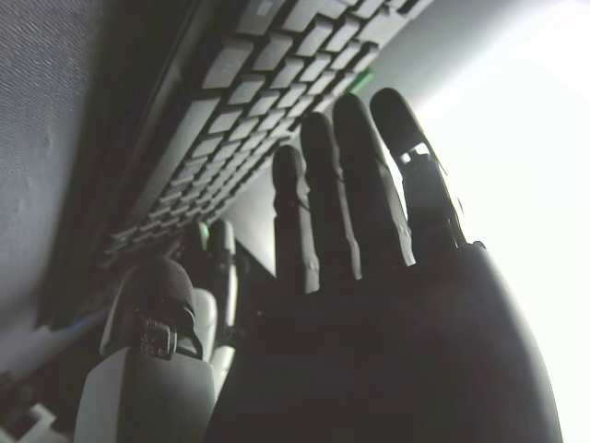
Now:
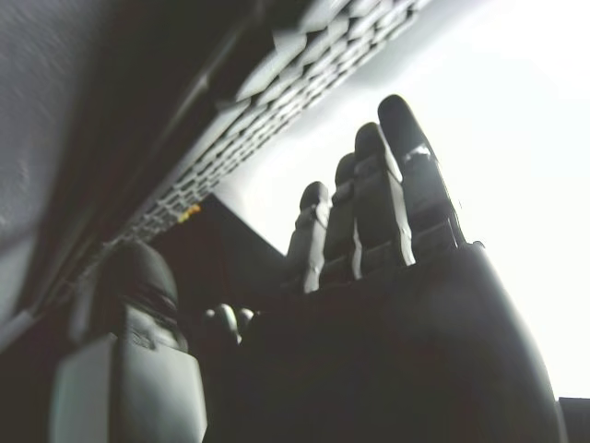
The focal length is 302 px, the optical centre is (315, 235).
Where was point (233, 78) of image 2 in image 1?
[198, 71]
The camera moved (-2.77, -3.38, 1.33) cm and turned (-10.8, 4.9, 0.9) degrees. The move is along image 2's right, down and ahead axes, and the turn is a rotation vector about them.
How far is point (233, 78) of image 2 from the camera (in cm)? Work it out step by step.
Same point in image 1: (198, 71)
Lens distortion: small
With the camera's turn undone = (198, 71) rotated by (10.8, -4.9, -0.9) degrees = (145, -19)
Shift in y = -19 - 78 = -97 px
Pixels from centre = -19 - 235 = -254 px
Depth = (focal length * move down - pixels from centre * move ahead) / shift = (302 * (-3.38) - (-254) * 1.33) / (-97) = (-1020.76 - (-337.82)) / (-97) = -682.94 / (-97) = 7.0 cm
